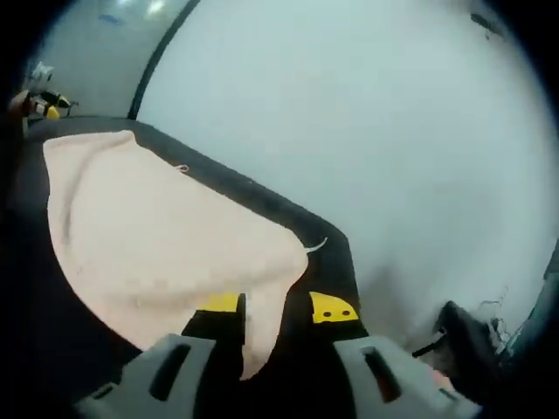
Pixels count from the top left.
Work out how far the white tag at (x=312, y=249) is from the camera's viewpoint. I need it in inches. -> Roughly 14.3 in.
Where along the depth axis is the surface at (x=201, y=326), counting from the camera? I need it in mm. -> It's about 66 mm away.
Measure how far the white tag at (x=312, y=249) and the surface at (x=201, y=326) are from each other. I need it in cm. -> Around 31.6 cm.
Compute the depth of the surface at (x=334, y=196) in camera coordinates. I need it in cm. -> I'd say 57.3 cm.
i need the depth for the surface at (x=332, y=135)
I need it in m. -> 0.526 m, roughly.
